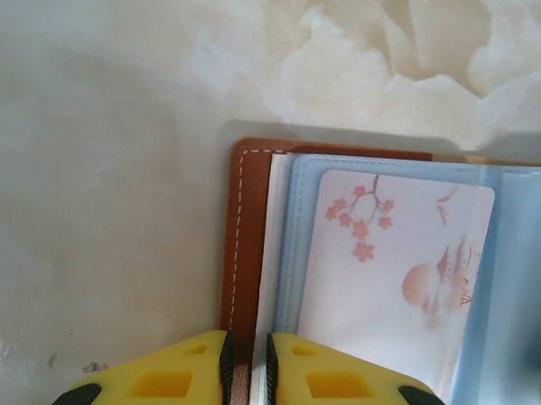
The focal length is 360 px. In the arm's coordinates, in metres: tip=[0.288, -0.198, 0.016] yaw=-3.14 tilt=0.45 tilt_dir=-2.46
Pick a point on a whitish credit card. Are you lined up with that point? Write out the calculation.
Whitish credit card: pixel (397, 271)
Spot straight below the gripper: (247, 345)
Gap right in the image ≈ 0.045 m
Gap up in the image ≈ 0.018 m
Image right, in the arm's axes = (cos(yaw), sin(yaw)) = (cos(-3.14), sin(-3.14)) = (-1.000, -0.002)
Image up, in the arm's axes = (-sin(yaw), cos(yaw)) = (0.002, -1.000)
Move = gap right * image right + gap up * image up = 0.045 * (-1.000, -0.002) + 0.018 * (0.002, -1.000) = (-0.045, -0.018) m
Goal = tip + move = (0.288, -0.198) + (-0.045, -0.018) = (0.243, -0.216) m
Distance to move = sqrt((-0.045)^2 + (-0.018)^2) = 0.048 m
Lined up (within 0.02 m)? 0.048 >= 0.02, so no
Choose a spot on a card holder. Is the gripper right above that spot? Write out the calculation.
Card holder: pixel (244, 225)
Spot straight below the gripper: (247, 345)
Gap right in the image ≈ -0.001 m
Gap up in the image ≈ 0.033 m
Image right, in the arm's axes = (cos(yaw), sin(yaw)) = (cos(-3.14), sin(-3.14)) = (-1.000, -0.002)
Image up, in the arm's axes = (-sin(yaw), cos(yaw)) = (0.002, -1.000)
Move = gap right * image right + gap up * image up = -0.001 * (-1.000, -0.002) + 0.033 * (0.002, -1.000) = (0.001, -0.033) m
Goal = tip + move = (0.288, -0.198) + (0.001, -0.033) = (0.289, -0.231) m
Distance to move = sqrt(0.001^2 + (-0.033)^2) = 0.033 m
Lined up (within 0.02 m)? 0.033 >= 0.02, so no
